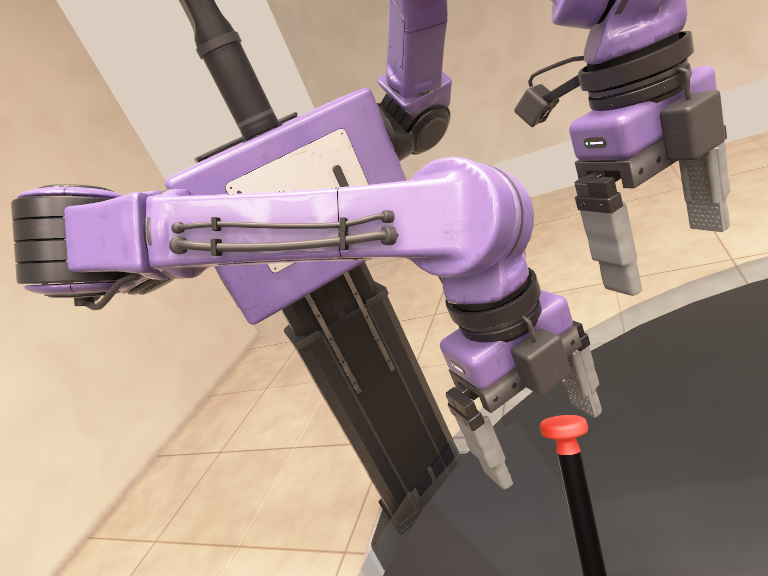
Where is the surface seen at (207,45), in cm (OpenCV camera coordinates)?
(-24.7, -34.0, 67.0)

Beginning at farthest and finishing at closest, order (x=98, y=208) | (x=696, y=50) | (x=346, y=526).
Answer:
1. (x=696, y=50)
2. (x=346, y=526)
3. (x=98, y=208)

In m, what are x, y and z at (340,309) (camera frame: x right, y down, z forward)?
(-0.090, 0.045, 0.994)

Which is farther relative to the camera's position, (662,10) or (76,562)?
(76,562)

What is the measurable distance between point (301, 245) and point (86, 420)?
7.795ft

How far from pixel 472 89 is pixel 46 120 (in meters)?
3.441

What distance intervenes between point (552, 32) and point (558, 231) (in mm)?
2207

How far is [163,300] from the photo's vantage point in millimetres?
2687

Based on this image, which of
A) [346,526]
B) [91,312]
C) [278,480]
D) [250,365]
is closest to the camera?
[346,526]

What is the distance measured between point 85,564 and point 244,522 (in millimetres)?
752

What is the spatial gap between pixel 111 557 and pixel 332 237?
2.231 meters

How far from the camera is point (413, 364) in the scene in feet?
3.625

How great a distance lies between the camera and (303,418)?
2.240m

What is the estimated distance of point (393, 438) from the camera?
1.121 m

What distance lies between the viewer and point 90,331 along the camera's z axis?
2.292m

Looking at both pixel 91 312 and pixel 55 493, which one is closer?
pixel 55 493

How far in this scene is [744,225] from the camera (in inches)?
85.81

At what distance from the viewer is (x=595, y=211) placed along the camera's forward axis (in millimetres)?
343

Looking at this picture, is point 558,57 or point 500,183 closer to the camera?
point 500,183

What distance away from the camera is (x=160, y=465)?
2379mm

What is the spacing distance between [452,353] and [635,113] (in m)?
0.203

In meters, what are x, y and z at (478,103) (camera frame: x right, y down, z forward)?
(0.894, -1.745, 4.523)

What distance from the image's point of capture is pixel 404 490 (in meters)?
1.170
